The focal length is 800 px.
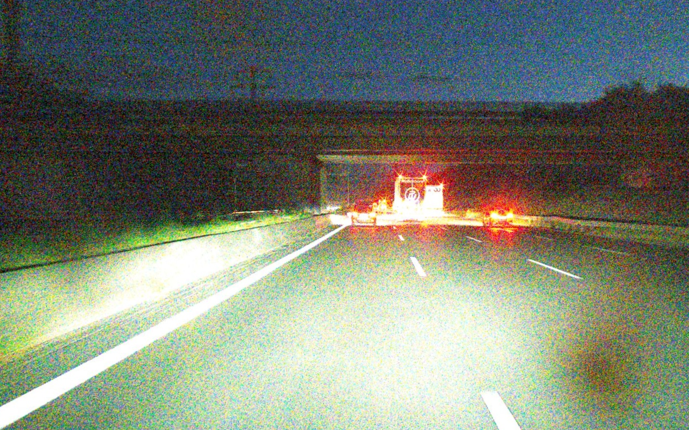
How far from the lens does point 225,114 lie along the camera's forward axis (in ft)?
159

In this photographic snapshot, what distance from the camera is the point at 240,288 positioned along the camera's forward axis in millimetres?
15359

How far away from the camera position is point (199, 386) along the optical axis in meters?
7.09

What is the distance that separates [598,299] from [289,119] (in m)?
35.9

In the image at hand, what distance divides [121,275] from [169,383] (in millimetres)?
5514

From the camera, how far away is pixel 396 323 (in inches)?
422

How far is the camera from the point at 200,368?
794cm

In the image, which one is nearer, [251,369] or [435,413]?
[435,413]

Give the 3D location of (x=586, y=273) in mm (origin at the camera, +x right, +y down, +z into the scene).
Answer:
(5717, 1336, 18725)

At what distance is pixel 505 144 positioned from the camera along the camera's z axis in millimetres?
50367

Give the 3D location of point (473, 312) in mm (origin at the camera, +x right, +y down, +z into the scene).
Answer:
(1905, 1381, 11871)

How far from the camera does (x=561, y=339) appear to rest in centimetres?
945

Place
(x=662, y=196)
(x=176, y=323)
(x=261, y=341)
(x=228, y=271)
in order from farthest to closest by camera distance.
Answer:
(x=662, y=196) → (x=228, y=271) → (x=176, y=323) → (x=261, y=341)

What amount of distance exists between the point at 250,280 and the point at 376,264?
5345 mm

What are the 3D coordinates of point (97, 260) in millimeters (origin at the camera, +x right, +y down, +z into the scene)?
(-3450, 599, 11533)

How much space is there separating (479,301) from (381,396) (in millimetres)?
6971

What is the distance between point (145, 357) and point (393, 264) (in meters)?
13.3

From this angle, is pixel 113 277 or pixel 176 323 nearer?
pixel 176 323

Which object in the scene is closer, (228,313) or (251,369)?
(251,369)

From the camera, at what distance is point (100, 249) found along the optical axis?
1241cm

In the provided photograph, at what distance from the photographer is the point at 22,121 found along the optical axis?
48488 mm

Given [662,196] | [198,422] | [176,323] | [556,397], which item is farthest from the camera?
[662,196]

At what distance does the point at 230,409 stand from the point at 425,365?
2.44m
